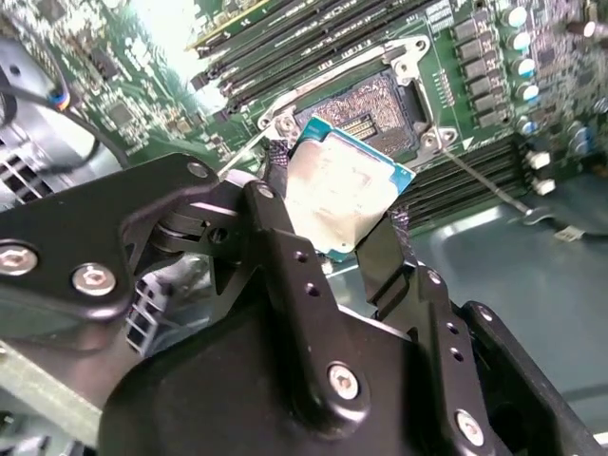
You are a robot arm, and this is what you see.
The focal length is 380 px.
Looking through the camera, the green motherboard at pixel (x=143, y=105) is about 0.219m away.
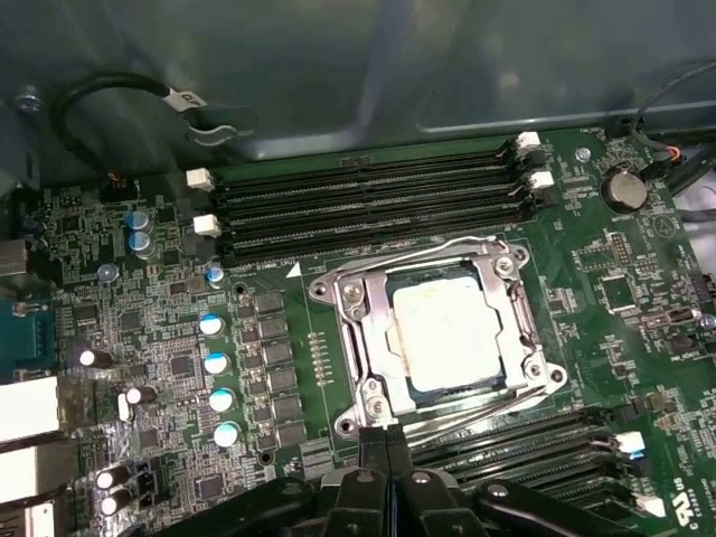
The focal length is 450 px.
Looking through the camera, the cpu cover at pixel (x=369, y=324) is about 0.181m away.
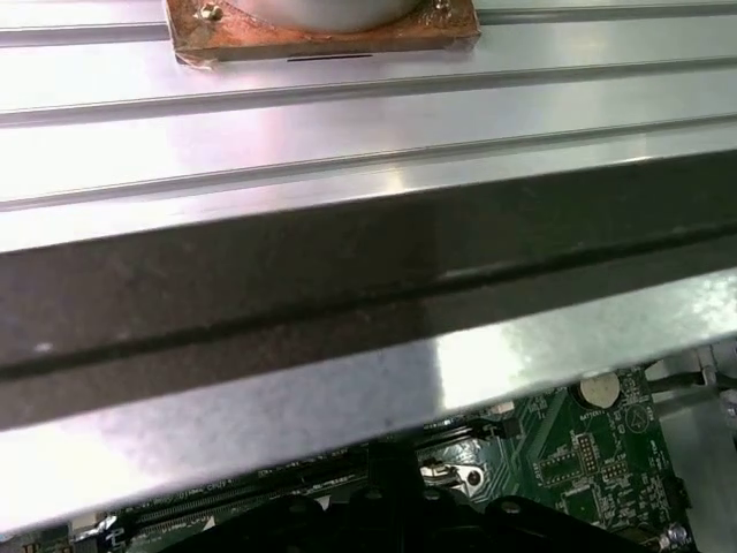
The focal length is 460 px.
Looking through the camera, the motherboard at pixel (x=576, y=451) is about 0.198m away.
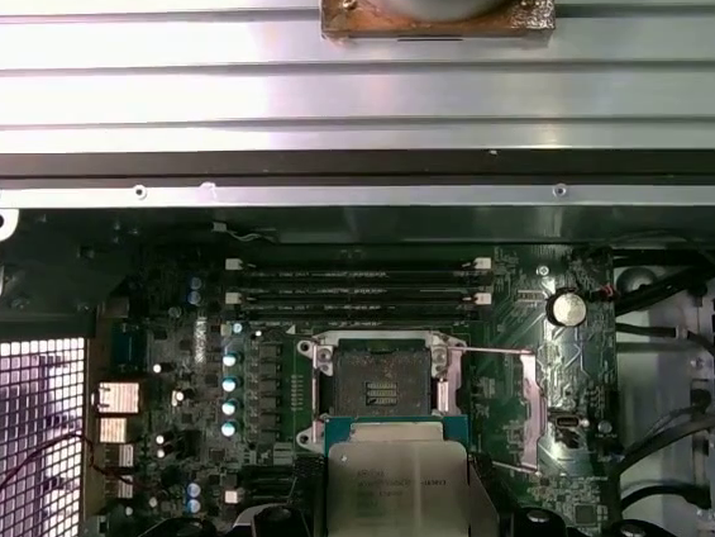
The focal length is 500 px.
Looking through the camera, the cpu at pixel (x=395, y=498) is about 0.149m away.
